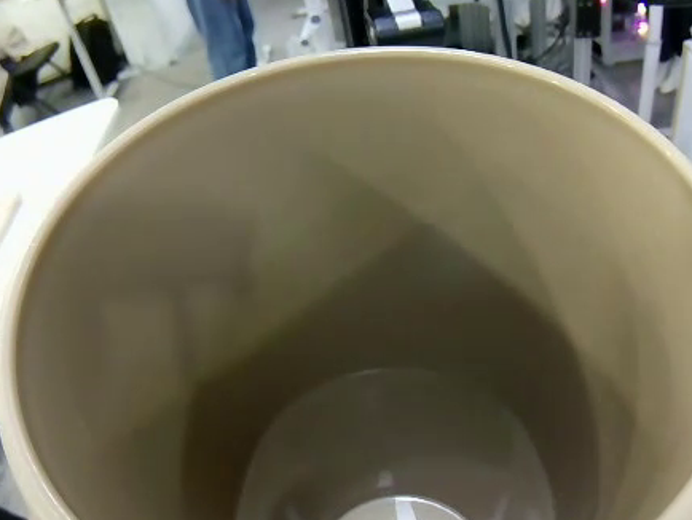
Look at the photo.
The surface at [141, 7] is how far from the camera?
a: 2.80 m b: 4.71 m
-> a
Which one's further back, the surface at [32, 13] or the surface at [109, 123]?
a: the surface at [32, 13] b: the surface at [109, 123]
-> a
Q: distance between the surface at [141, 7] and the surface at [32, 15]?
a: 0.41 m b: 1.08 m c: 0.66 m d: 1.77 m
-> c
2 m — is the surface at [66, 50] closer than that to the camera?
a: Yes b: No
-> b
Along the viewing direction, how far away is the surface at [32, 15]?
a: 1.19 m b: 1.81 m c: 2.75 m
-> c
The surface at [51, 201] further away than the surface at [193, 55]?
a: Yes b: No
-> b
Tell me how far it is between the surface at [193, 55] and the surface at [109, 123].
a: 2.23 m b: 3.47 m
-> a
